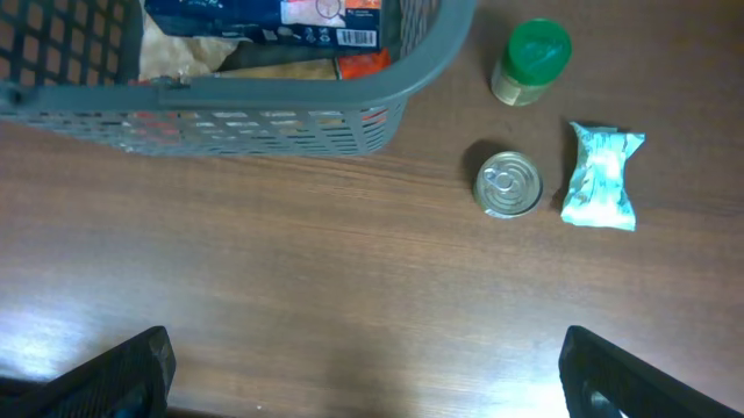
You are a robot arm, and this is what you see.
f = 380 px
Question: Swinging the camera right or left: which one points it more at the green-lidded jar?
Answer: Right.

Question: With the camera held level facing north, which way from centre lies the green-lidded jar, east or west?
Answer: East.

